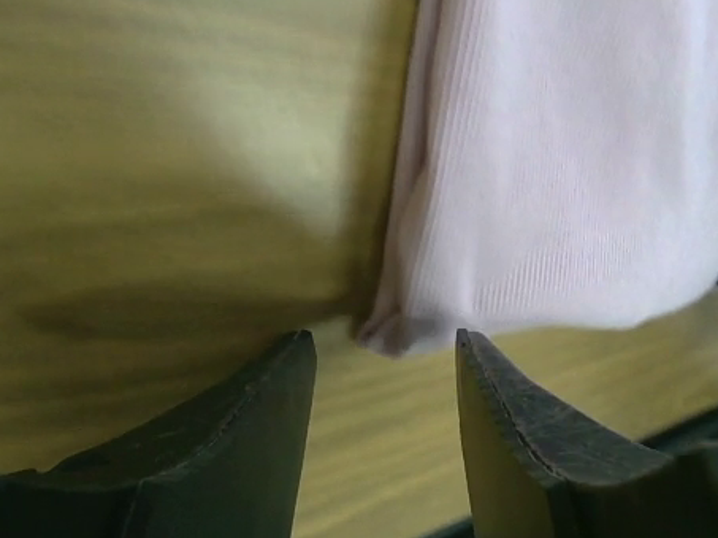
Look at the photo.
The spot at pixel (346, 400) — depth? In m, please. Roughly is fine.
0.17 meters

distance from camera to the spot at pixel (680, 167)? In m, please. Roughly is fine.
0.18 meters

What's the depth to the spot at pixel (485, 375)? In m, please. Roughly is fine.
0.11 meters

Estimate the true distance between the spot at pixel (26, 27) and the spot at pixel (680, 167). In m, please. Roughly is fine.
0.17 meters

Please estimate how far the spot at pixel (357, 248) lies from the spot at pixel (346, 400). In m, please. Roughly is fine.
0.05 meters

The spot at pixel (265, 468) nearer to the lens than the spot at pixel (357, 248)? Reply YES or NO.
YES

How far is the spot at pixel (26, 27) from me, looking through this camera? In m, please. Roughly is fine.
0.10 meters

From the viewpoint of this shot, is the spot at pixel (203, 337) under 0.3 meters away? Reply YES or NO.
YES

